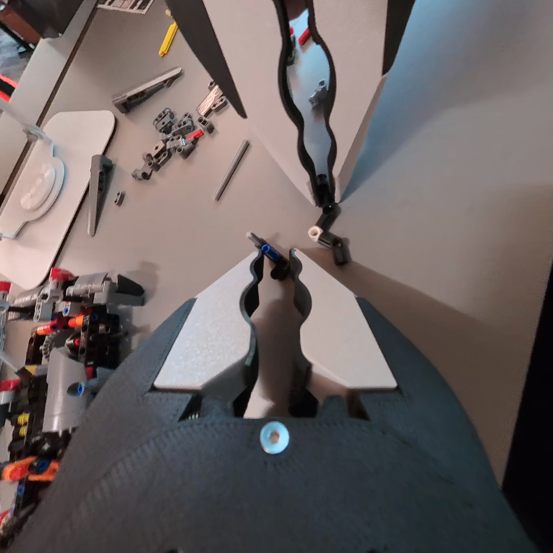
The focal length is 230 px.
Find the distance between pixel x=156, y=66 and pixel x=275, y=251. Measure in meters.
Answer:
About 0.292 meters
i need the depth for pixel x=41, y=244
Measure in meters.
Answer:
About 0.267 meters
Checking: how far is pixel x=156, y=66 from my camera right now? Measure in meters.
Answer:
About 0.270 meters
If you measured from the camera, would pixel x=547, y=202 or pixel x=145, y=263 be closer?
Answer:
Pixel x=547, y=202
How far does pixel x=275, y=251 lie from the point of view of this shot? Measure in meters.
Answer:
About 0.153 meters
